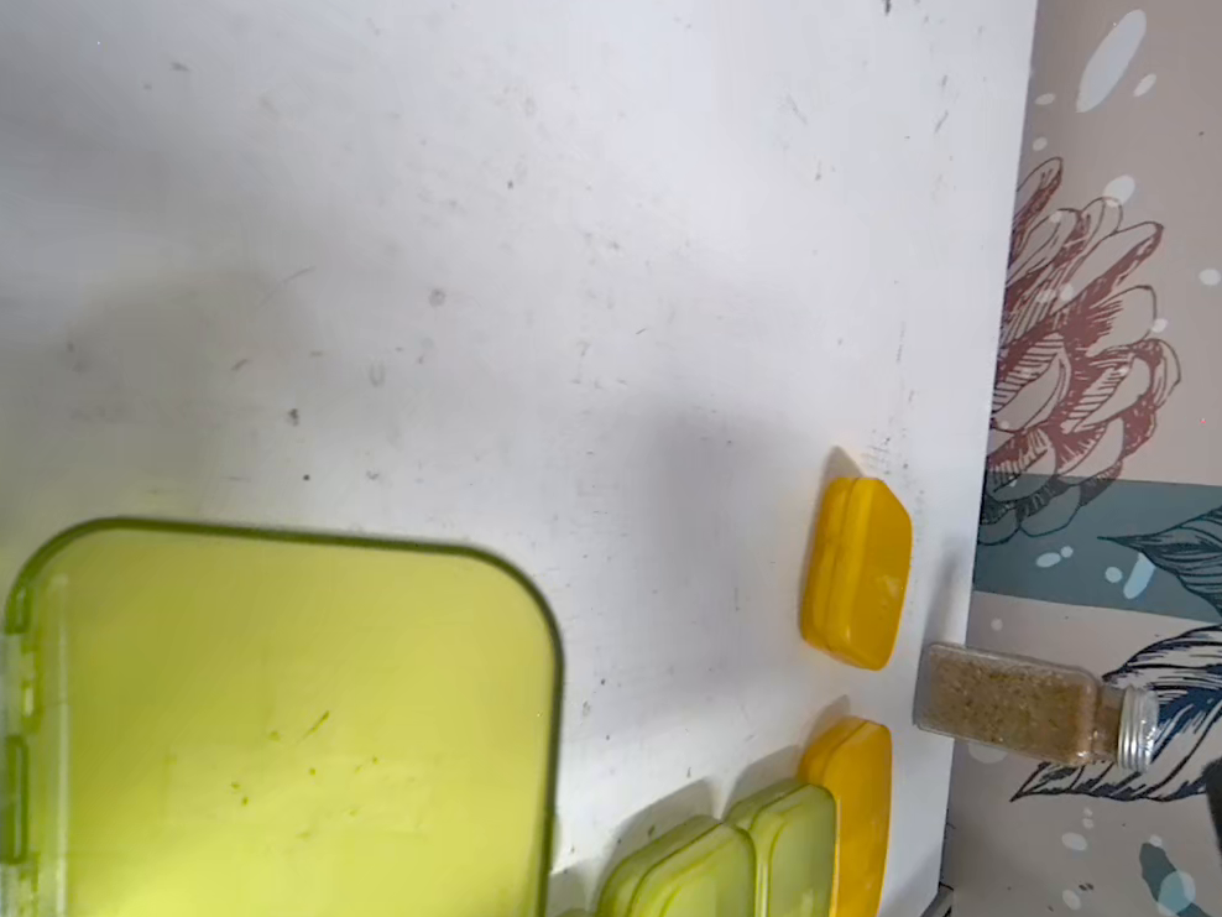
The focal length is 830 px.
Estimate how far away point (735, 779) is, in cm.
31.0
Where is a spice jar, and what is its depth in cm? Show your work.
Position in the image: (1060, 714)
Opposite edges: (1027, 755), (1045, 662)
Apparent span = sqrt((1045 - 1027)**2 + (755 - 662)**2) = 95 px
True span ~ 5.0 cm
Depth = focal length * true span / apparent span = 830 * 5.0 / 95 = 43.7 cm
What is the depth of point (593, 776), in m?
0.234
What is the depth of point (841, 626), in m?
0.338
